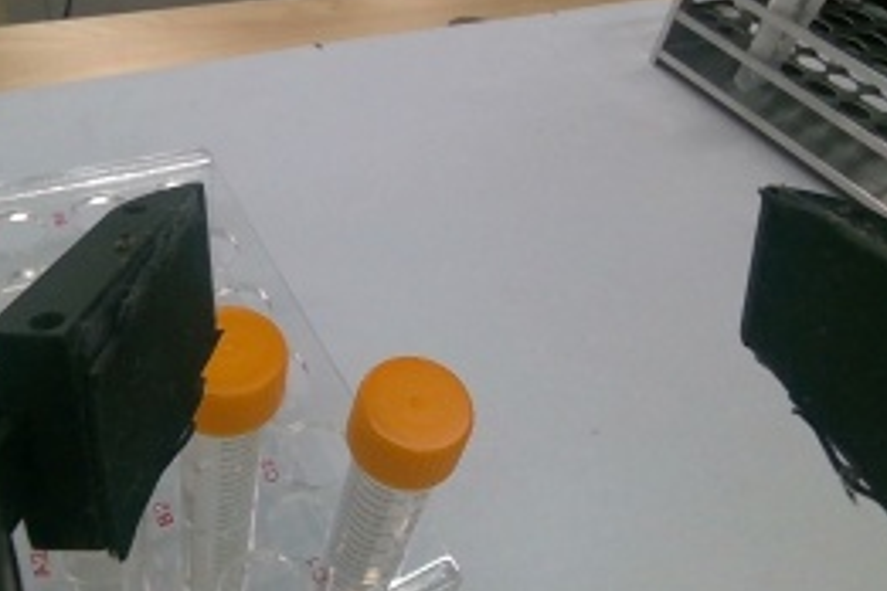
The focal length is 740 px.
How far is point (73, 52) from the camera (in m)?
0.438
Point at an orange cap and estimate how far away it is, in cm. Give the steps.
Location: (412, 412)
Opposite edges: (409, 358), (409, 487)
Size in pixels = 487 - 358 = 129 px
Physical size: about 2.2 cm
Distance = focal length * physical size / size in pixels = 740 * 2.2 / 129 = 12.6 cm
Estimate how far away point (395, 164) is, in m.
0.380
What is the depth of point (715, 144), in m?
0.452
